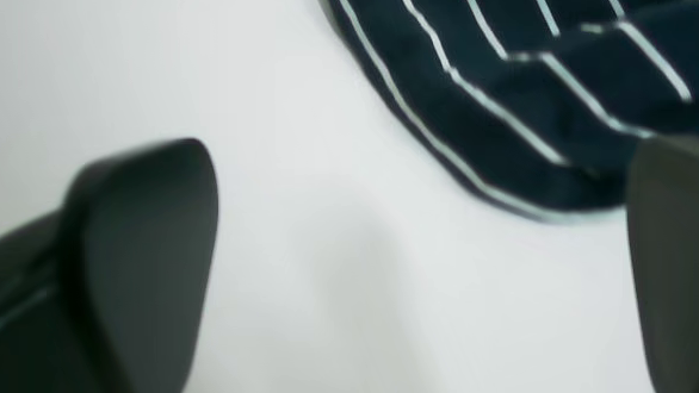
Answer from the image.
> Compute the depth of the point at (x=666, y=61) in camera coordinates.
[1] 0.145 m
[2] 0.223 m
2
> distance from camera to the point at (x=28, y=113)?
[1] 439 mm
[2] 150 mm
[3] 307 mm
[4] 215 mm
3
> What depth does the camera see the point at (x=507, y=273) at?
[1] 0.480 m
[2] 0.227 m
2
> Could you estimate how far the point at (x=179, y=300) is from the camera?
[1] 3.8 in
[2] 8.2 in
1
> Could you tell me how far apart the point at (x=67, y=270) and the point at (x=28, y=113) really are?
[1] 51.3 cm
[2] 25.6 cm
2
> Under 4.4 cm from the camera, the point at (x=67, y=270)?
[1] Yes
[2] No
2
